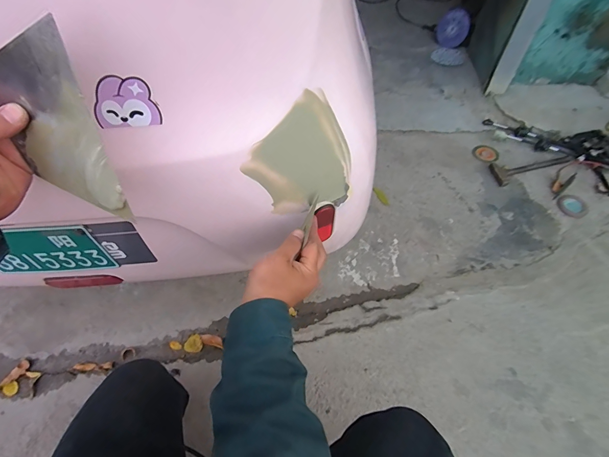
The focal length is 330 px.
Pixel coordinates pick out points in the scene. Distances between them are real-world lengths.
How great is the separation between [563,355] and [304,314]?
2.184 feet

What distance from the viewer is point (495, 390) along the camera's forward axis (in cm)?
77.8

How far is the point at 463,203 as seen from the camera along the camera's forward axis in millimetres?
1114

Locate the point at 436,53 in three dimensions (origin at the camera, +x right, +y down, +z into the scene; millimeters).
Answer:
(601, -797, 1506)

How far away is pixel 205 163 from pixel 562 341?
0.986 metres

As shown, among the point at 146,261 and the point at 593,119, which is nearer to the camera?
the point at 146,261

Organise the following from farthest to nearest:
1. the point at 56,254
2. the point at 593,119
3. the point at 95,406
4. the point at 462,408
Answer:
1. the point at 593,119
2. the point at 462,408
3. the point at 95,406
4. the point at 56,254

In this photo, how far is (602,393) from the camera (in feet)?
2.578

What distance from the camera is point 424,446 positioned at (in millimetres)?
454

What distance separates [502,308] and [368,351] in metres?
0.398

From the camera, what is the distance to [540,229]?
106.2 centimetres

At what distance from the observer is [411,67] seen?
1458mm

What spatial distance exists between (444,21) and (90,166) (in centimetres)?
168.4

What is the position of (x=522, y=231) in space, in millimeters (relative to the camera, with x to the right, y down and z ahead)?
(701, 9, 1057)

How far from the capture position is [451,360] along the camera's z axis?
818 mm

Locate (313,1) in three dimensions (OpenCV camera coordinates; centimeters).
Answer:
(0.9, -21.1, 30.6)

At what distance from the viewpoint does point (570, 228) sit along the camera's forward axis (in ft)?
3.480

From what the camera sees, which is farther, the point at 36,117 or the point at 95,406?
the point at 95,406

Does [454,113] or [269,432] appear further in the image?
[454,113]

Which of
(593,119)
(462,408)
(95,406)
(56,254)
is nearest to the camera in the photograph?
(56,254)

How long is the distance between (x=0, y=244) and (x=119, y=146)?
5.83 inches

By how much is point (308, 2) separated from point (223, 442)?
1.381ft

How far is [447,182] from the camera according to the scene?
3.827 ft
